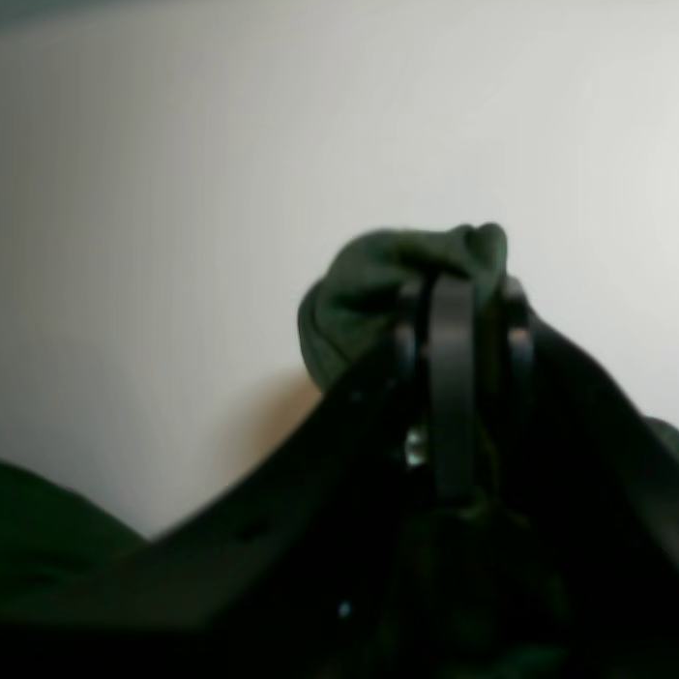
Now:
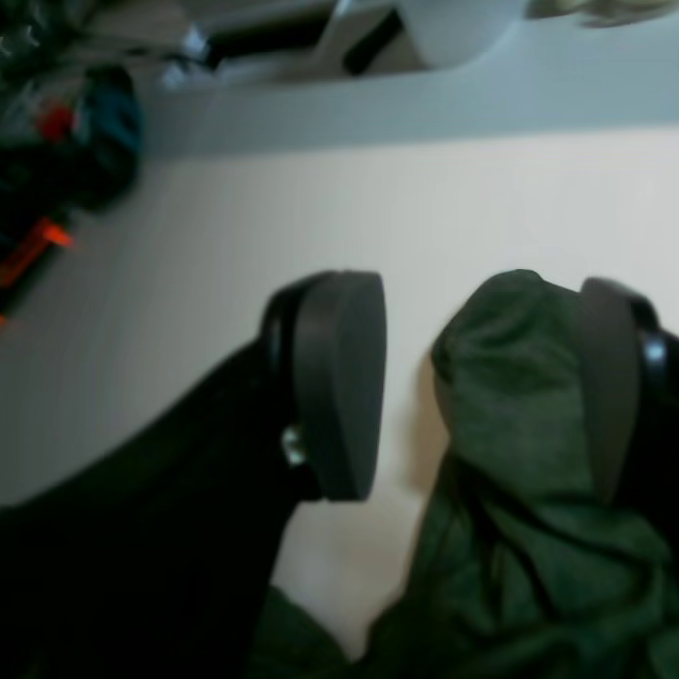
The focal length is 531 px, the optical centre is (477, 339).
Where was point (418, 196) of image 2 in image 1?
[212, 61]
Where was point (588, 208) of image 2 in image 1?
[378, 56]
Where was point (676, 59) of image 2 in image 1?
out of view
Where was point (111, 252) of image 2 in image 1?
out of view
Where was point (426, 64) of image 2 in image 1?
out of view
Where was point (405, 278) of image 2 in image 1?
[203, 146]
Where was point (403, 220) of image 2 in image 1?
[197, 87]
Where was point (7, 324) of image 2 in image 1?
out of view
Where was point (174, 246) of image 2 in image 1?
out of view
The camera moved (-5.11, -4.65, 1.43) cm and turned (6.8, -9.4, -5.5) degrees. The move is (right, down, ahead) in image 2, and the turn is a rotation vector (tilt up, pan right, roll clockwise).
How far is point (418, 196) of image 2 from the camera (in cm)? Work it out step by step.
In image 1: (212, 61)
Lens distortion: small
Corrected for the turn = (212, 61) rotated by (-6.8, 9.4, 5.5) degrees = (345, 133)
Disparity in x = 345 − 418 = -73 px
Pixels from centre = 345 − 477 = -132 px
Depth = (focal length × move right − pixels from centre × move ahead) / disparity = (531 × (-5.11) − (-132) × 1.43) / (-73) = (-2713.41 − (-188.76)) / (-73) = -2524.65 / (-73) = 34.6 cm
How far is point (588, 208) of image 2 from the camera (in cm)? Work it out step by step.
In image 1: (378, 56)
Lens distortion: small
Corrected for the turn = (378, 56) rotated by (-6.8, 9.4, 5.5) degrees = (492, 132)
Disparity in x = 492 − 588 = -96 px
Pixels from centre = 492 − 477 = 15 px
Depth = (focal length × move right − pixels from centre × move ahead) / disparity = (531 × (-5.11) − 15 × 1.43) / (-96) = (-2713.41 − 21.45) / (-96) = -2734.86 / (-96) = 28.5 cm
